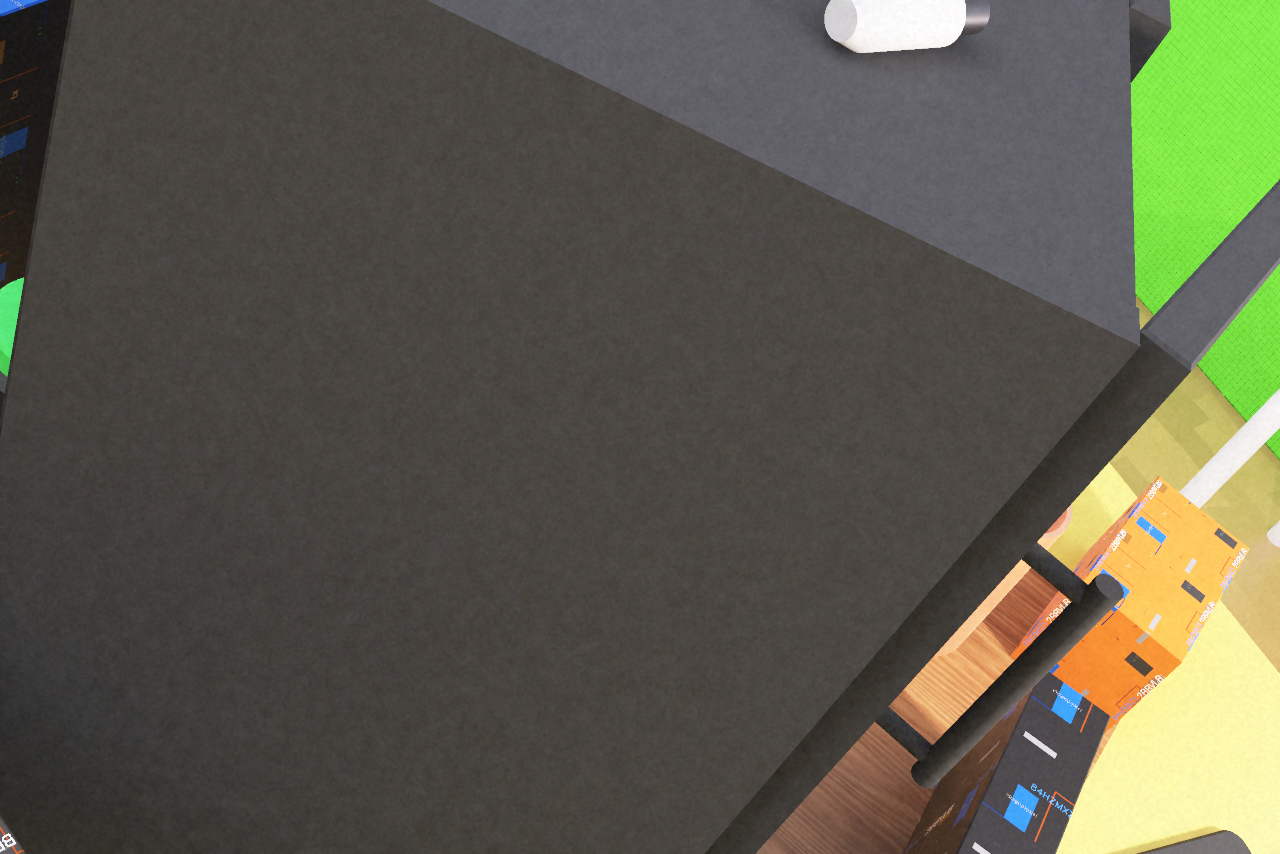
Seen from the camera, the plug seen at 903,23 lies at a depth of 37.9 cm.
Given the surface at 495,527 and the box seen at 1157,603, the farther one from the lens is the box seen at 1157,603.
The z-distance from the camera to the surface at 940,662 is 88.6 cm.
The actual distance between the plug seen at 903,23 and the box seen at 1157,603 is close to 57.0 cm.
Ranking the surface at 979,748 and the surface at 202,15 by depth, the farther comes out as the surface at 979,748.
